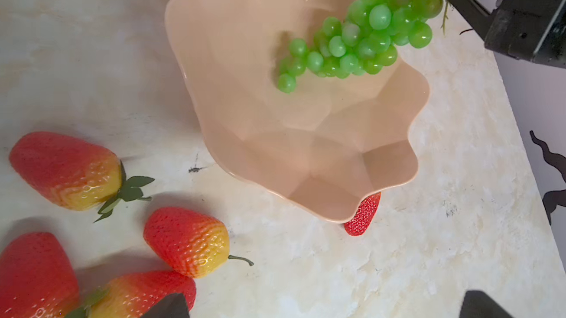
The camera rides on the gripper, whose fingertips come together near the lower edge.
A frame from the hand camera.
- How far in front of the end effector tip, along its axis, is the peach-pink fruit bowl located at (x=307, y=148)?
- Approximately 0.194 m.
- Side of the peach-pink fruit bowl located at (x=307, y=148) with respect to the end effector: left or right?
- The peach-pink fruit bowl located at (x=307, y=148)? left.
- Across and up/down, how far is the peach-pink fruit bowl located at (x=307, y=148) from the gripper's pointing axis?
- The gripper should go 0.013 m to the left and 0.043 m down.
